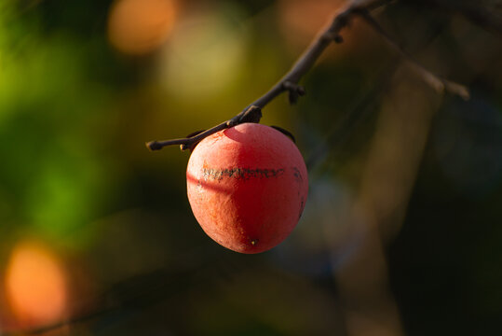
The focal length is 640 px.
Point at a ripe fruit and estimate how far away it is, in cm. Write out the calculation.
Location: (247, 187)
Opposite edges: (239, 124), (255, 252)
Apparent span = sqrt((255 - 239)^2 + (252 - 124)^2) = 129 px
Actual span: about 6.0 cm
Distance = focal length * actual span / apparent span = 640 * 6.0 / 129 = 29.8 cm
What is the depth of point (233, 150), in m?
0.30
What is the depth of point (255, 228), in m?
0.30
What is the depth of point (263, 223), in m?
0.30
